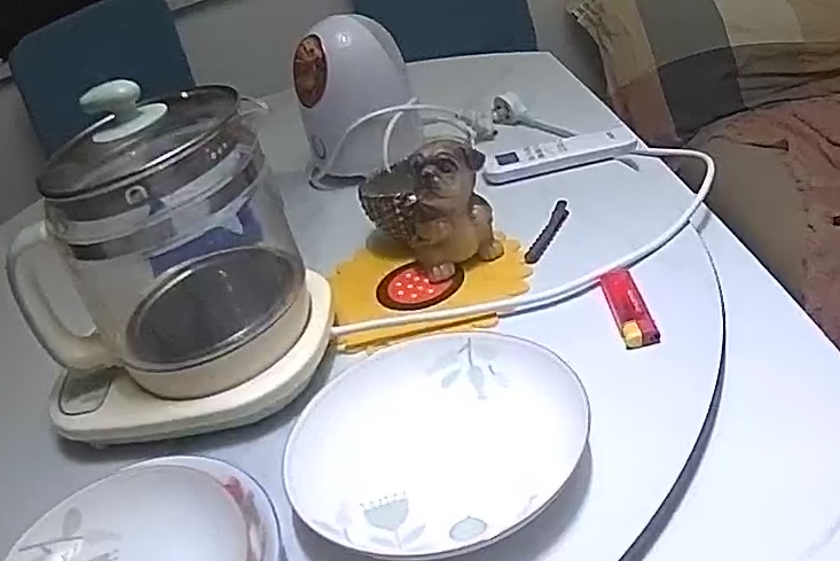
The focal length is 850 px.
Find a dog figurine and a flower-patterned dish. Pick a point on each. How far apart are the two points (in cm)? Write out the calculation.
Dog figurine: pixel (429, 201), depth ≈ 62.7 cm
Flower-patterned dish: pixel (441, 444), depth ≈ 53.3 cm
Offset across the image ≈ 17.7 cm
Depth offset = 62.7 − 53.3 = 9.4 cm
Distance = √(offset across the image² + depth offset²) = √(17.7² + 9.4²) = 20.0 cm
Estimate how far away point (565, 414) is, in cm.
51.0
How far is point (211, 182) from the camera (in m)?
0.489
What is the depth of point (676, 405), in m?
0.523
